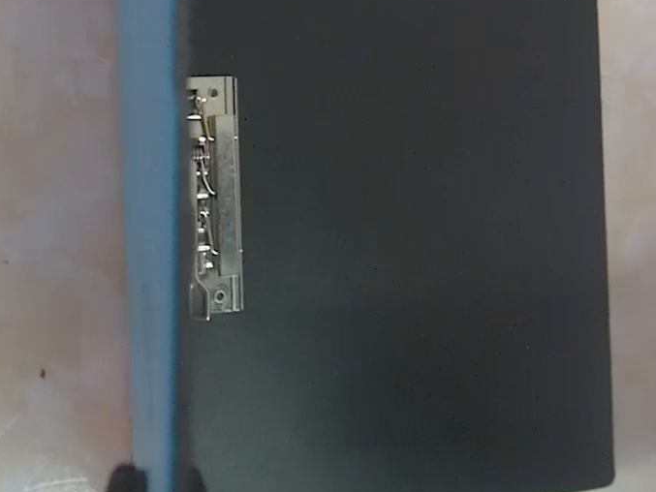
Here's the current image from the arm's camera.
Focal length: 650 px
<question>Work out how far pixel (379, 39) is from the camera's viewpoint. Measure in millimeters.</question>
<answer>323</answer>
<question>Judging from the image, how far is pixel (98, 1) from pixel (300, 435), in millimeters?</question>
<answer>208</answer>
<question>Camera-to-pixel (115, 303) range, in millimeters?</question>
<answer>279</answer>
<question>what depth is pixel (98, 1) at
Measure in millimeters.</question>
<answer>258</answer>
<question>Which one is closer to the lens, pixel (300, 435) or pixel (558, 243), in this image?</question>
<answer>pixel (300, 435)</answer>
